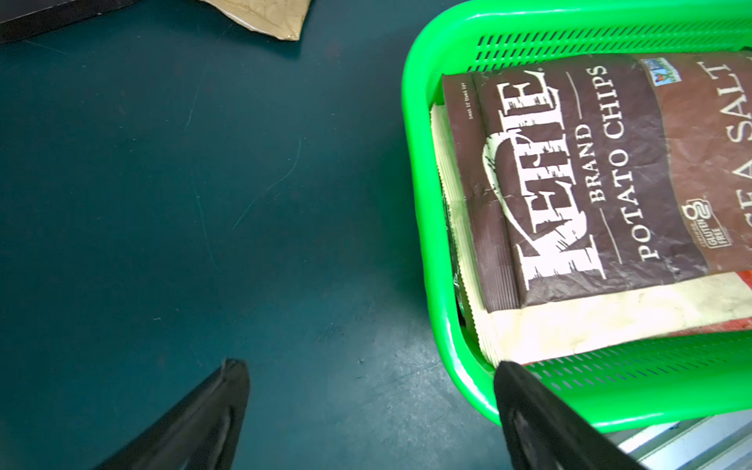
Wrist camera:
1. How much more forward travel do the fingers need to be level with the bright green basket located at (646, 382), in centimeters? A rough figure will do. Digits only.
4
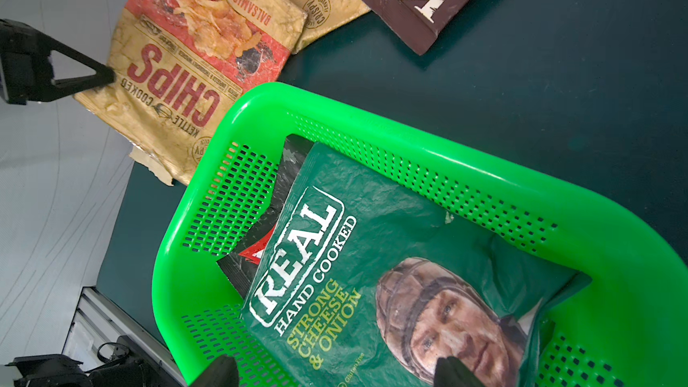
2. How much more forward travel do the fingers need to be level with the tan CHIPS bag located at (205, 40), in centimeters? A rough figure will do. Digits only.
36
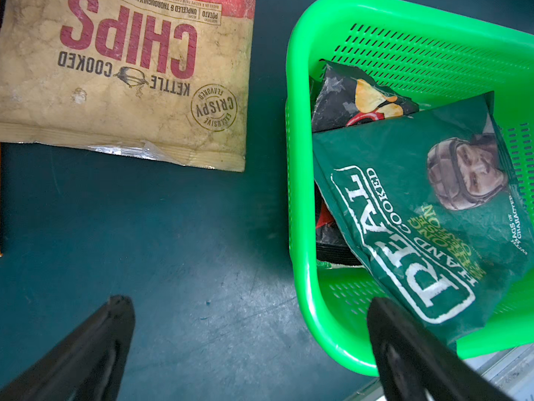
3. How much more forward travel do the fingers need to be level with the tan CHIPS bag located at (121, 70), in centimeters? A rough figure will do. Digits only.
17
